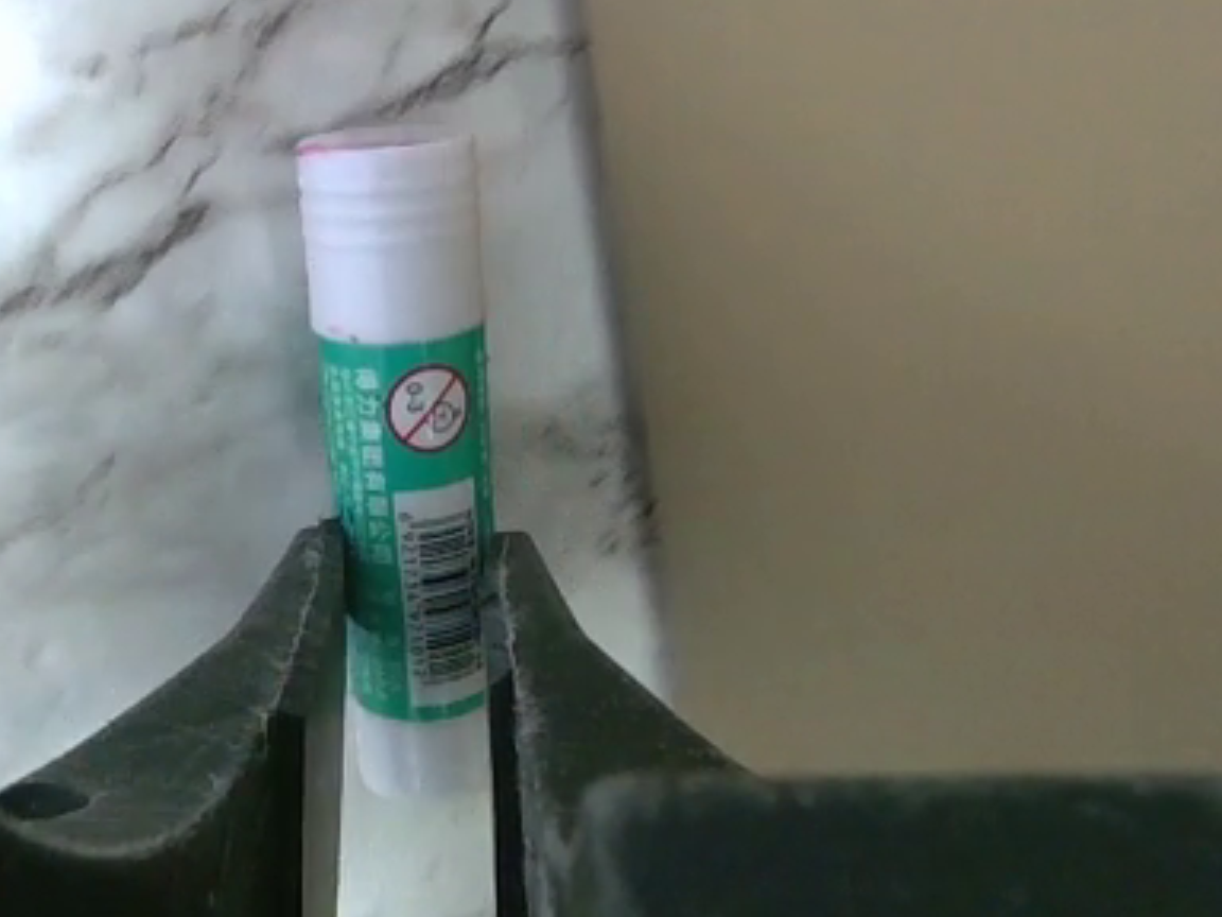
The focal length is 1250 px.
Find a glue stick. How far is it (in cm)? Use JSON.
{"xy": [389, 195], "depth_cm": 12.9}
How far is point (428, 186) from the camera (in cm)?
13.0
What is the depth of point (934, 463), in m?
0.117
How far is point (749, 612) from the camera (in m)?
0.159
